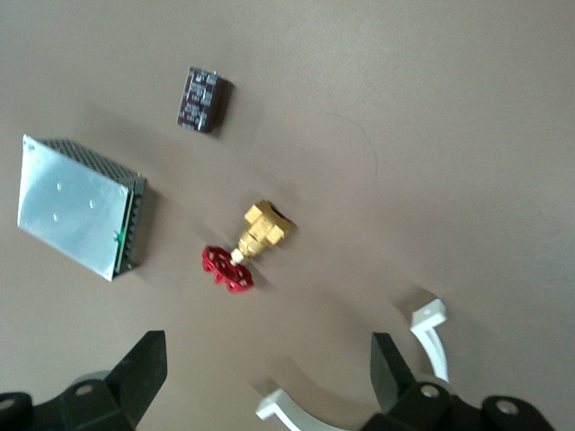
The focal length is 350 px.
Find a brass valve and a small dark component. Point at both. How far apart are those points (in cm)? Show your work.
Brass valve: pixel (256, 237), depth ≈ 28.4 cm
Small dark component: pixel (202, 99), depth ≈ 27.3 cm
Difference across the image ≈ 11.7 cm
Depth difference = 28.4 − 27.3 = 1.1 cm
Total distance = √(difference across the image² + depth difference²) = √(11.7² + 1.1²) = 11.8 cm
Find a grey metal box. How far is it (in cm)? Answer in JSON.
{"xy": [80, 206], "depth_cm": 32.4}
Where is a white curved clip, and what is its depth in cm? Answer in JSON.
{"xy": [433, 337], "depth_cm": 26.4}
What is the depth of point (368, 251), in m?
0.282
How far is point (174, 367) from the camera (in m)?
0.383
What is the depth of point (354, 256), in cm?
28.7
